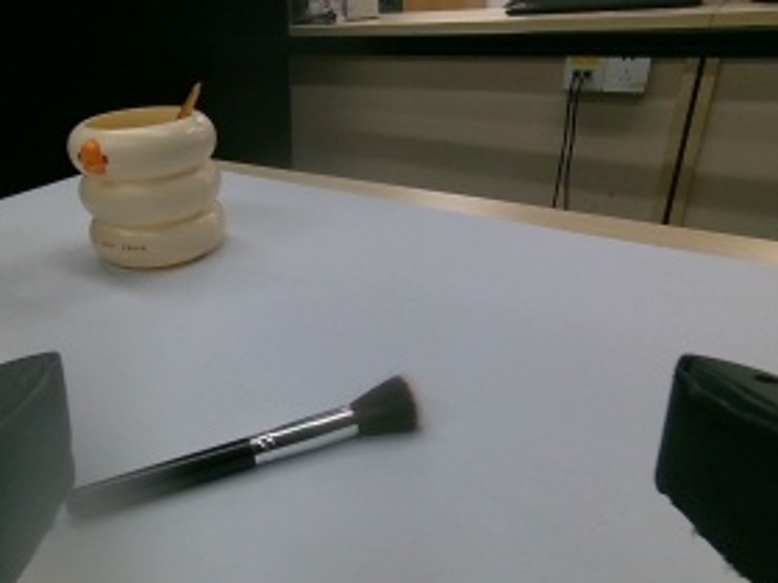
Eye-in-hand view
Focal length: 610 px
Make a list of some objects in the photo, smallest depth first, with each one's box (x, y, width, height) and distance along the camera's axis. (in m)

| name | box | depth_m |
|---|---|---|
| black makeup brush | [67, 375, 350, 141] | 0.259 |
| cream ribbed cup | [67, 105, 158, 164] | 0.398 |
| white power outlet | [561, 56, 89, 38] | 1.306 |

